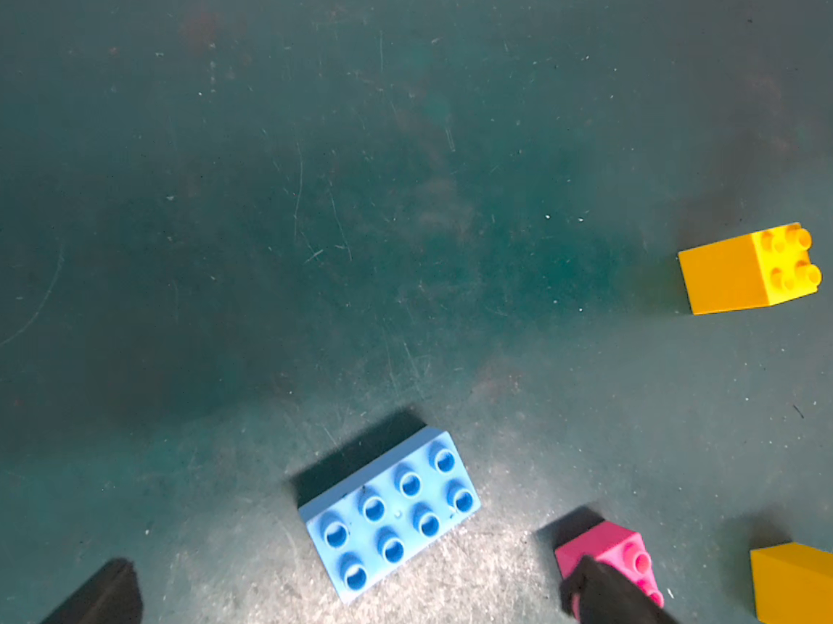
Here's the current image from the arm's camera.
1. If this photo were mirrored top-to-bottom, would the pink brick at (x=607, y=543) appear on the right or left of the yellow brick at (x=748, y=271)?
left
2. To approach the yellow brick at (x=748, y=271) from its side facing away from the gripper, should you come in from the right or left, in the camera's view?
right
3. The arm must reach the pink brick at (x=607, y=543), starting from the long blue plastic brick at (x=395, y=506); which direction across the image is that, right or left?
right
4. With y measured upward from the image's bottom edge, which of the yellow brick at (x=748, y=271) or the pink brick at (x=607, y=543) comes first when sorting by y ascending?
the pink brick
